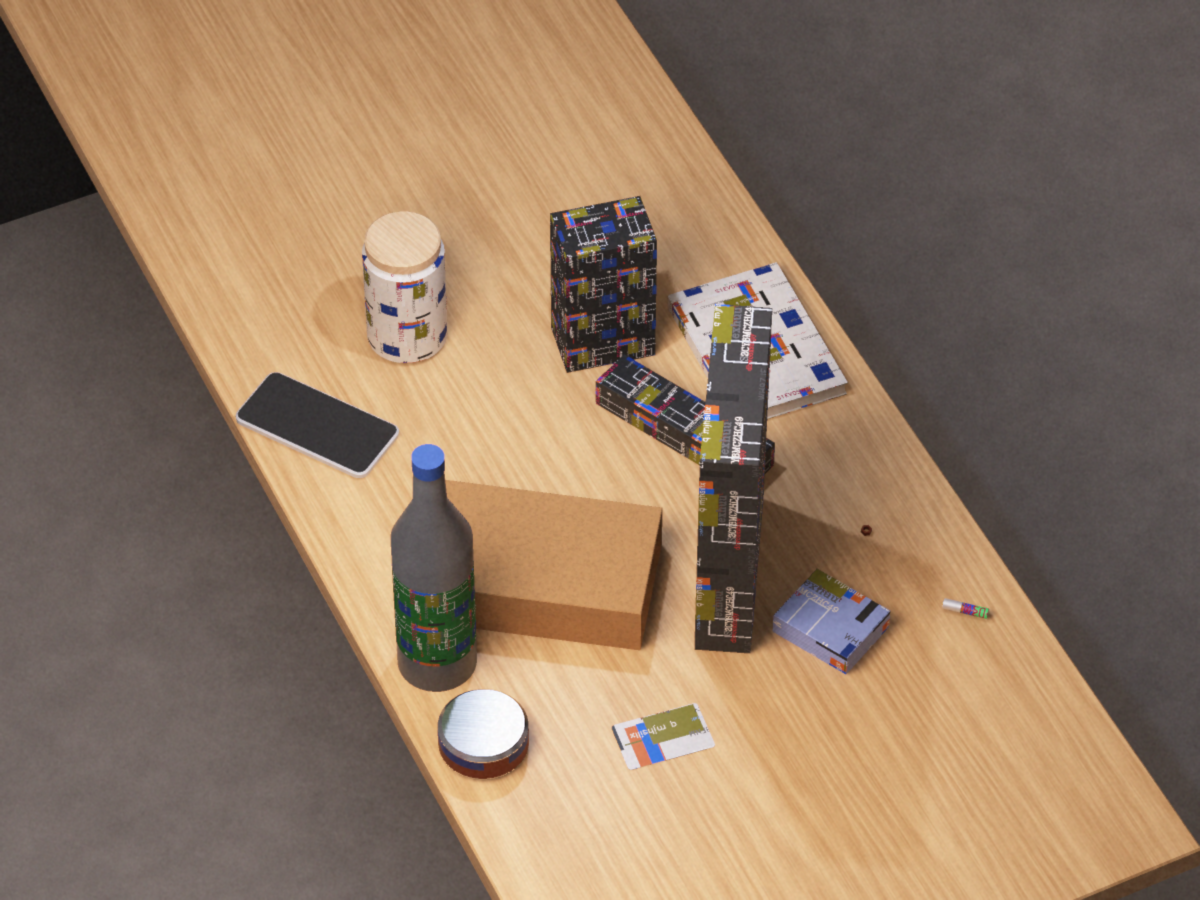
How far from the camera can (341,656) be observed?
5.034 metres

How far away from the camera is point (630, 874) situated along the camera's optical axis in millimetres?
3951

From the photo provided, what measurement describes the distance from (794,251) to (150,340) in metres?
0.817

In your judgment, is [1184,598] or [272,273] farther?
[1184,598]

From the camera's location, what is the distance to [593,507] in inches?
163.65

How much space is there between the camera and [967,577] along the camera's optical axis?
4.175m

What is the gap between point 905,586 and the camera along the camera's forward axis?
4.168 m

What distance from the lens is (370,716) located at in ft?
16.333

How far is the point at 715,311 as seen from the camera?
4020mm

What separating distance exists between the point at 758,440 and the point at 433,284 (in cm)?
49.6

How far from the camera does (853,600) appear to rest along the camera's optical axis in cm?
412.2

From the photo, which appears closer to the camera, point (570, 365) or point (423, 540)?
point (423, 540)

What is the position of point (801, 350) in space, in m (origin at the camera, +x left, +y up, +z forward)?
(-0.203, 0.100, 4.339)

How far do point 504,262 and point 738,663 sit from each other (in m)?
0.567

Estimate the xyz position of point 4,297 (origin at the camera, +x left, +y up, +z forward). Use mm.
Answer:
(745, 191, 5398)

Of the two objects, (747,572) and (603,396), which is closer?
(747,572)

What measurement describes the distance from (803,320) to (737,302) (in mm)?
71
